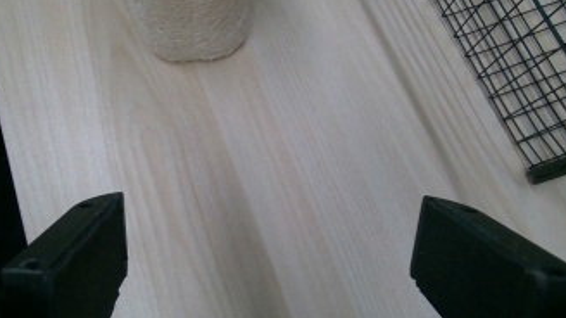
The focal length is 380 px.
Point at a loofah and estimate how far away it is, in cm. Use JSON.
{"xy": [190, 11], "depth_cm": 16.3}
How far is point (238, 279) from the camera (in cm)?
17.4
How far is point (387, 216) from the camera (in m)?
0.180
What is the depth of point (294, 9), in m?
0.208
